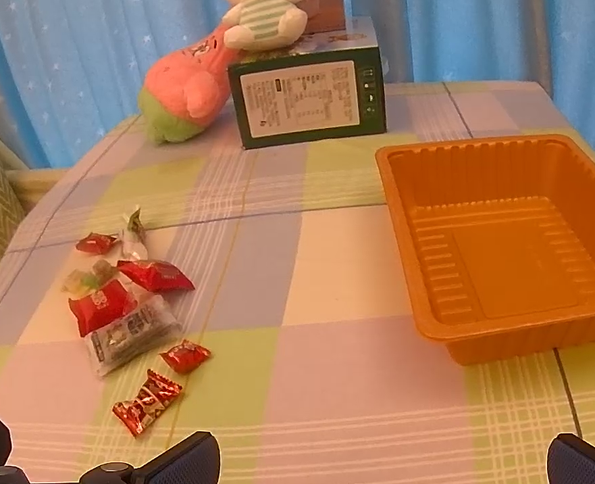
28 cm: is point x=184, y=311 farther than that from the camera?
Yes.
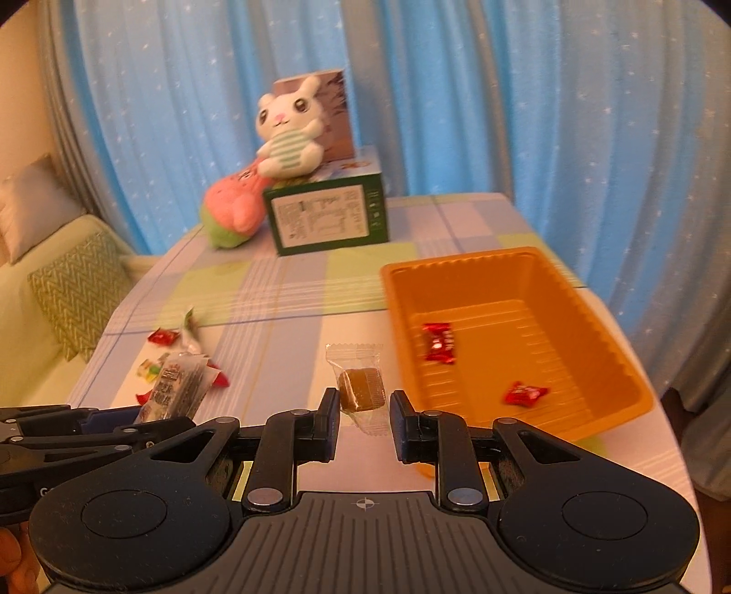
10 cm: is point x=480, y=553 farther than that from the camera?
No.
